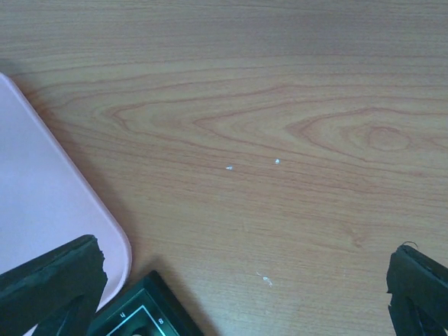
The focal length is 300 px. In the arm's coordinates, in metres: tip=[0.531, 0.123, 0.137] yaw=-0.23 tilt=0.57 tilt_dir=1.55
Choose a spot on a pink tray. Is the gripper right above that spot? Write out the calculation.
Pink tray: at (49, 206)
Spot straight below the gripper: (271, 216)
Offset right in the image ≈ -0.175 m
Offset up in the image ≈ 0.003 m
Image right, in the arm's axes = (cos(yaw), sin(yaw)) = (cos(-0.23), sin(-0.23)) = (0.974, -0.228)
Image up, in the arm's axes = (-sin(yaw), cos(yaw)) = (0.228, 0.974)
Move = offset right × image right + offset up × image up = -0.175 × (0.974, -0.228) + 0.003 × (0.228, 0.974) = (-0.170, 0.043) m
New position = tip + move = (0.531, 0.123) + (-0.170, 0.043) = (0.361, 0.166) m
Length of the move = √((-0.170)² + 0.043²) = 0.175 m
Lined up (within 0.02 m)? 0.175 ≥ 0.02, so no
